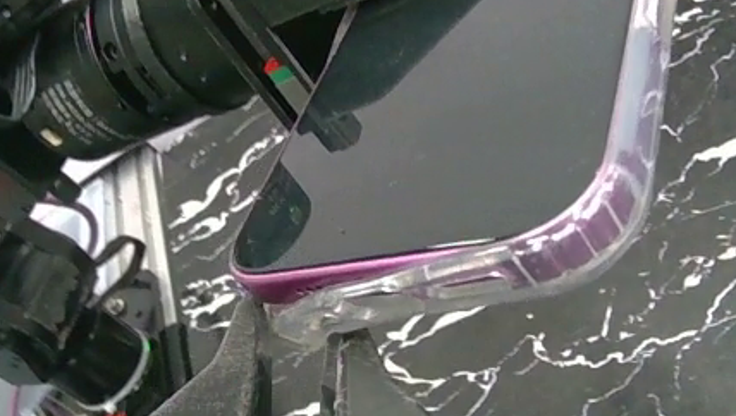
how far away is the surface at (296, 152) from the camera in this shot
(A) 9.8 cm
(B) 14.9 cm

B

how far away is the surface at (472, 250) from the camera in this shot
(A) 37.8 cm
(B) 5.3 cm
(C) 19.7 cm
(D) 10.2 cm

D

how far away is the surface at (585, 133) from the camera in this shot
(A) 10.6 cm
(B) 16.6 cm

A

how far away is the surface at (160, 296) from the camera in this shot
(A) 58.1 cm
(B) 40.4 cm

A

